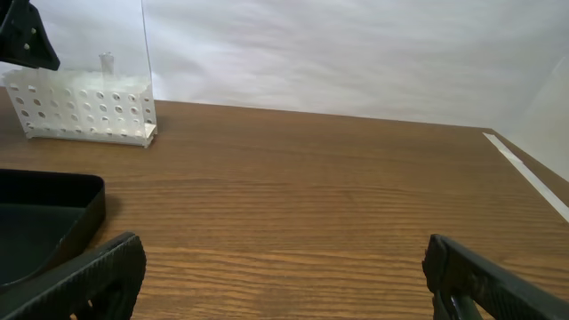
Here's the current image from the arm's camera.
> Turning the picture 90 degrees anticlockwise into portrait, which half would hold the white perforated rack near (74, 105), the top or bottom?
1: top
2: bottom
2
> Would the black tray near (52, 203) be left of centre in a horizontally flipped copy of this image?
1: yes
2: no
2
